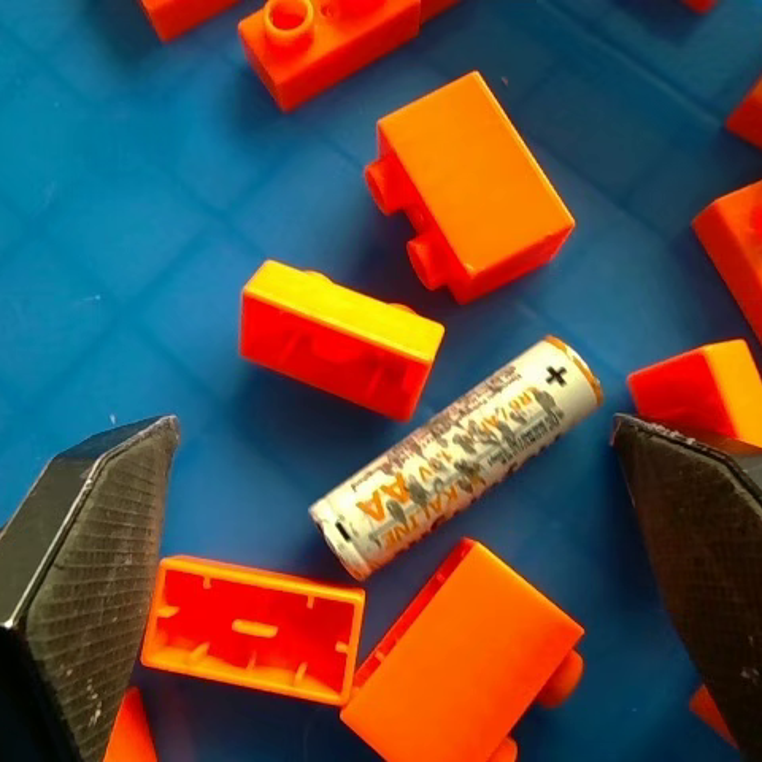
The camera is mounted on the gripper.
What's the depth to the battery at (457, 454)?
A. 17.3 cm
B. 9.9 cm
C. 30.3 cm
B
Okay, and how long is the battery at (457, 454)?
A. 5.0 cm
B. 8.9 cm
A
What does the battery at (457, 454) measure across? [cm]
1.4 cm
